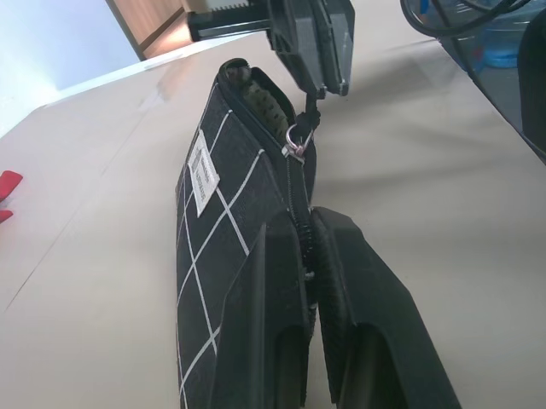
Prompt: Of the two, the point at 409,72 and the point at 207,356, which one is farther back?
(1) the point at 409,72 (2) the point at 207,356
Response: 1

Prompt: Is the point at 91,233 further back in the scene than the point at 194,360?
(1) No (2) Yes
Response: 2

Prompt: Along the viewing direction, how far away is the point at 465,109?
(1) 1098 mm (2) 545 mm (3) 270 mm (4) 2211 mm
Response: 3

